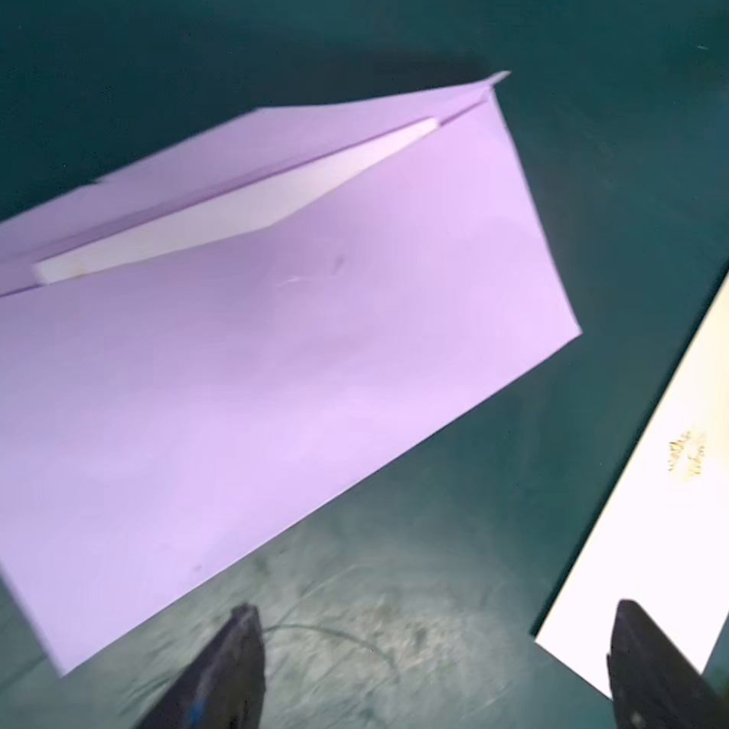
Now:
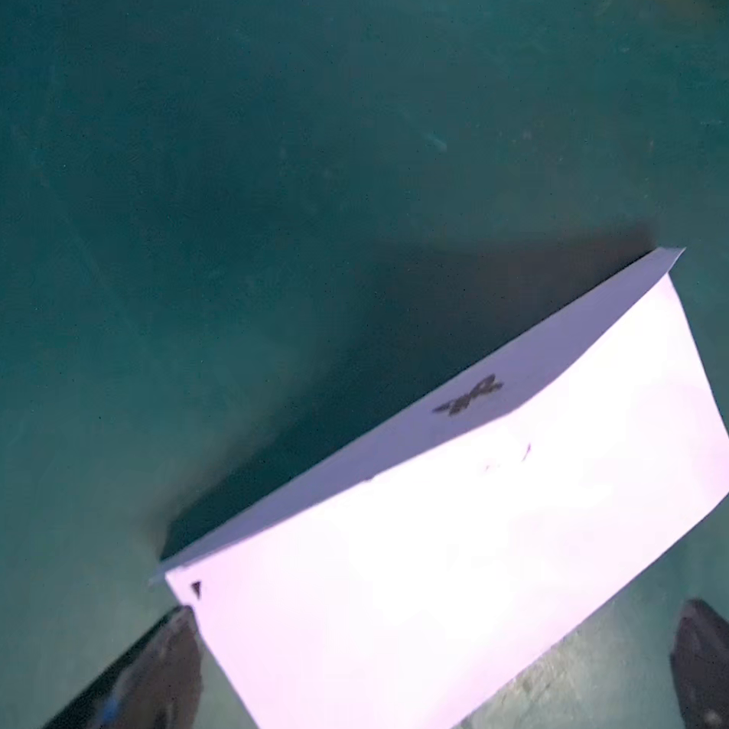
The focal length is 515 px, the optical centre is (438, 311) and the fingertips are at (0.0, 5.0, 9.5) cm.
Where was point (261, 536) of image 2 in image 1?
out of view
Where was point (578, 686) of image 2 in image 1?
[401, 539]
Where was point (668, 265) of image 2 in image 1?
[490, 84]
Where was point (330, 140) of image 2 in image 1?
out of view
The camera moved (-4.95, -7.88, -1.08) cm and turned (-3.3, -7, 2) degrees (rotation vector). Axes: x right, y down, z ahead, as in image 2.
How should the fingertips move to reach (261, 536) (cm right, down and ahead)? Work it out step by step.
Match in image 1: out of view, so can't triangulate
Depth by eye ≈ 17.3 cm
Right of the camera ≈ -6.0 cm
Down from the camera ≈ 7.0 cm
From the fingertips = (right, down, depth) - fingertips = (-6.0, 7.0, 17.3) - (0.0, 5.0, 9.5) = (-6.0, 2.0, 7.8) cm
Between the fingers? no
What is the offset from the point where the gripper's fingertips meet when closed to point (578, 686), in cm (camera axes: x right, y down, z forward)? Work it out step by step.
Match in image 1: (401, 539)
Lens distortion: small
Without the rotation = (401, 539) rotated by (3.3, 7, -2) degrees = (471, 504)
Disparity in y = 504 - 686 = -182 px
Pixels from centre = 504 - 311 = 193 px
Depth = (focal length · move down - pixels from centre · move ahead) / disparity = (515 · (-7.88) - 193 · (-1.08)) / (-182) = (-4058.2 - (-208.44)) / (-182) = -3849.76 / (-182) = 21.2 cm
Right of the camera ≈ 5.8 cm
Down from the camera ≈ 14.4 cm
From the fingertips = (right, down, depth) - fingertips = (5.8, 14.4, 21.2) - (0.0, 5.0, 9.5) = (5.8, 9.4, 11.7) cm
Between the fingers? no
